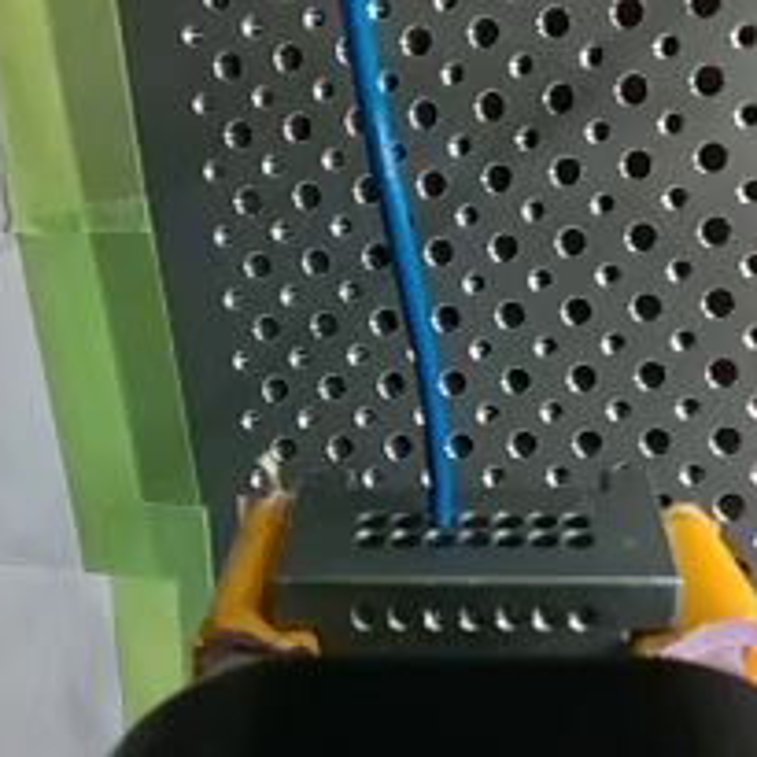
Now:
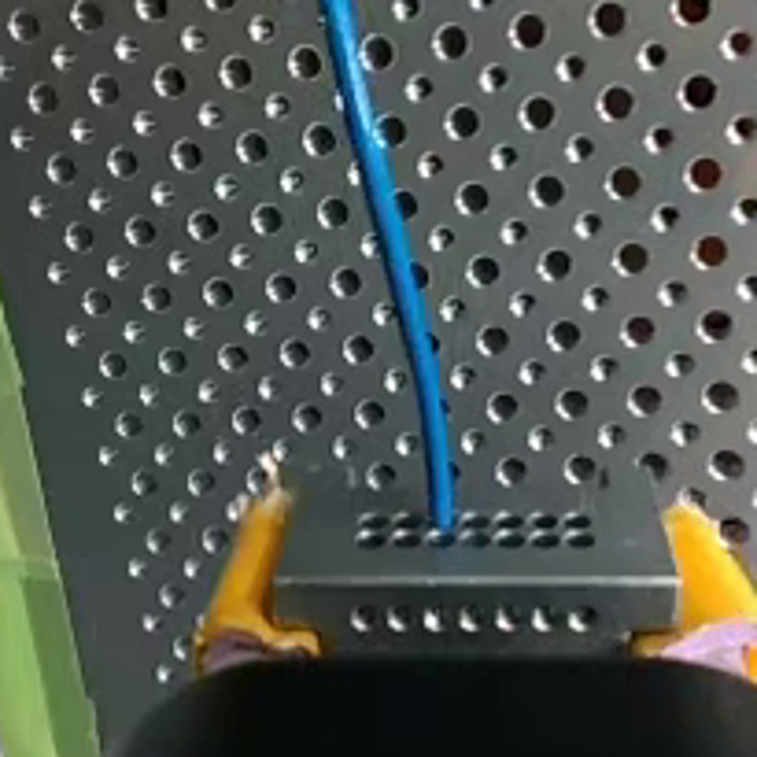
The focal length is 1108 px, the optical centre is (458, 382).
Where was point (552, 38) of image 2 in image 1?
[743, 382]
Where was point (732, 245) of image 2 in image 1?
out of view
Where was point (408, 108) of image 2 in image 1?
[606, 427]
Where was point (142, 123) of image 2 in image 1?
[360, 417]
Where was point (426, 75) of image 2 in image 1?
[625, 401]
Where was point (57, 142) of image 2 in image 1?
[281, 426]
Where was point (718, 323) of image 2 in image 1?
out of view
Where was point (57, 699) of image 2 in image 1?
out of view
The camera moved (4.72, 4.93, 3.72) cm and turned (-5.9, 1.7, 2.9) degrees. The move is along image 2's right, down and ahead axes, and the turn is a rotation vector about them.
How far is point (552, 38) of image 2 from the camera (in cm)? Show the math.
In image 1: (743, 382)
Lens distortion: small
Corrected for the turn = (743, 382) rotated by (5.9, -1.7, -2.9) degrees = (707, 254)
Parallax in y = 254 − 38 = 216 px
Pixels from centre = 254 − 382 = -128 px
Depth = (focal length × move down − pixels from centre × move ahead) / parallax = (1108 × 4.93 − (-128) × 3.72) / 216 = (5462.44 − (-476.16)) / 216 = 5938.6 / 216 = 27.5 cm
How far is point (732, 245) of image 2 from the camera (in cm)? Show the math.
In image 1: out of view, so can't triangulate
Depth ≈ 28.5 cm
